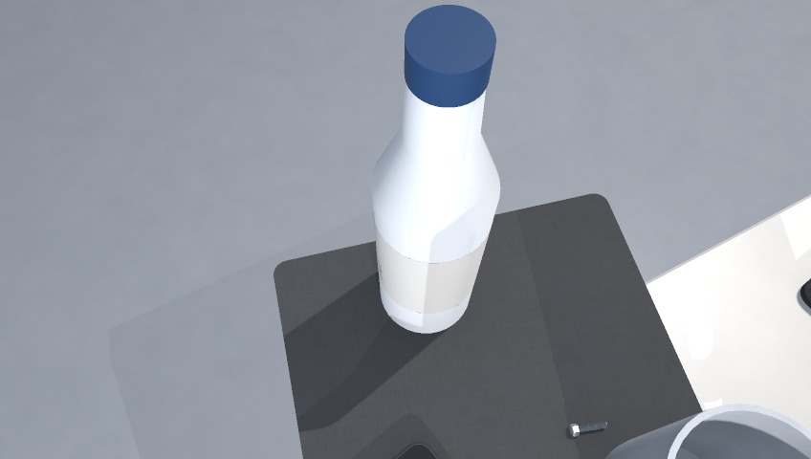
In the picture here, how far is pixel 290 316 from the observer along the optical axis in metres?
0.395

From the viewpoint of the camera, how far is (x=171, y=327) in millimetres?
1014

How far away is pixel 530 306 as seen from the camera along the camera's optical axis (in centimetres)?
39.9

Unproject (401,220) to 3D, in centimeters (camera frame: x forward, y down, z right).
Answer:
(26.4, -0.4, -0.2)

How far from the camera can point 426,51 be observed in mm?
194

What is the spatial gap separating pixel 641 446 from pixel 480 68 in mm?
217

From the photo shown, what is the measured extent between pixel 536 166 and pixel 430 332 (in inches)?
32.57

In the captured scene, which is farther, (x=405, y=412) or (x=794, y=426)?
(x=405, y=412)

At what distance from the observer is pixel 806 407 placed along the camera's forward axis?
1.218 feet

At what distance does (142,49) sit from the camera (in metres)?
1.285

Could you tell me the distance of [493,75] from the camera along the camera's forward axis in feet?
4.132

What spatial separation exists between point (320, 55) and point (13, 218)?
2.177ft

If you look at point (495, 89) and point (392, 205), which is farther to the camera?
point (495, 89)

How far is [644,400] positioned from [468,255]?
170 mm

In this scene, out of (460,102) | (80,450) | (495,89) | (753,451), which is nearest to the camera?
(460,102)

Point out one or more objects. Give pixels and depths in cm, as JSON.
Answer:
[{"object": "bottle", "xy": [437, 173], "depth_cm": 24.0}]

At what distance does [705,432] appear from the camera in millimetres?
317

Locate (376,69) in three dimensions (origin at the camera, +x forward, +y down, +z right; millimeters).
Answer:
(1264, -336, -61)
